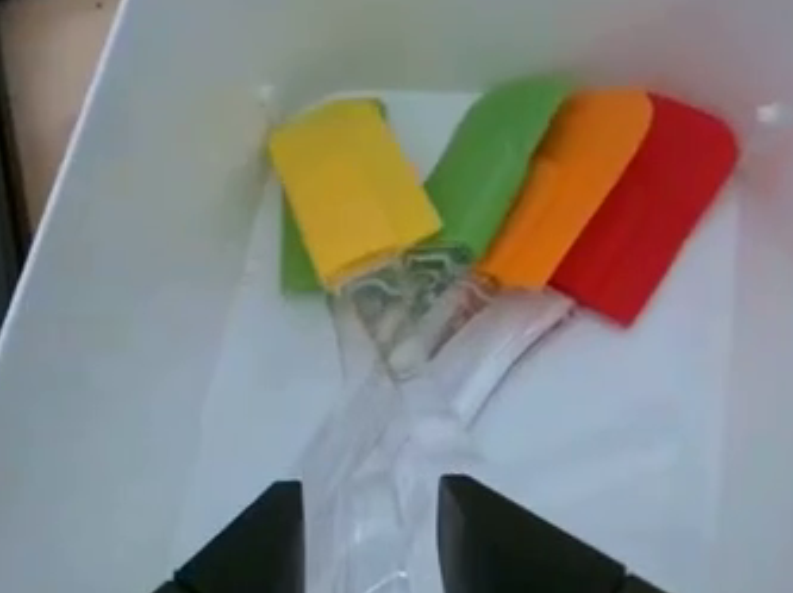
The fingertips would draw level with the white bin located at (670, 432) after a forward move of 6.6 cm.
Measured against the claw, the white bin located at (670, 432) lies right.
